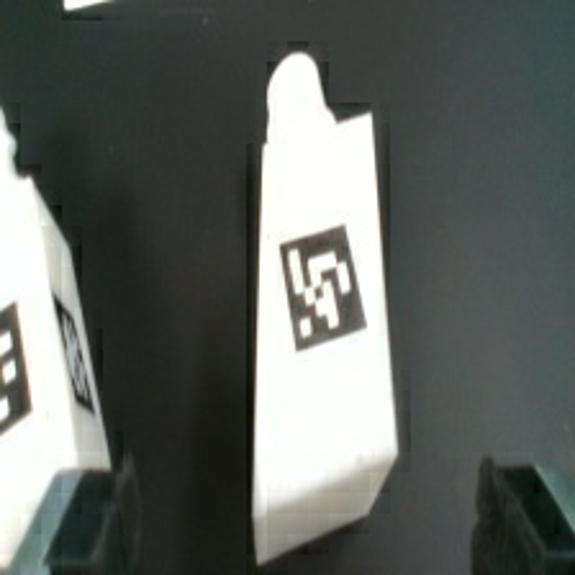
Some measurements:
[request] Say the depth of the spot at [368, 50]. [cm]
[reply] 19.0
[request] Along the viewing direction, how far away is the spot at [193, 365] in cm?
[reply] 13.9
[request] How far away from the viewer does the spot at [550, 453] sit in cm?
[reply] 13.5
